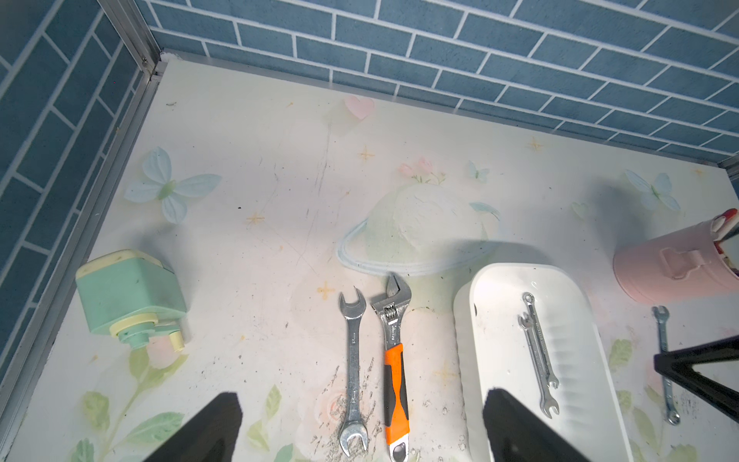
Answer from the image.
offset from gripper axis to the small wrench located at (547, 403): right: 24.6 cm, then down: 23.9 cm
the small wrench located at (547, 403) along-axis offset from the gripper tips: 15.4 cm
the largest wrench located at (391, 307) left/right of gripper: right
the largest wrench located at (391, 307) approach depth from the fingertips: 20.7 cm
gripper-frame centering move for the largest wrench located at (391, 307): right: 3.9 cm, then down: 13.3 cm
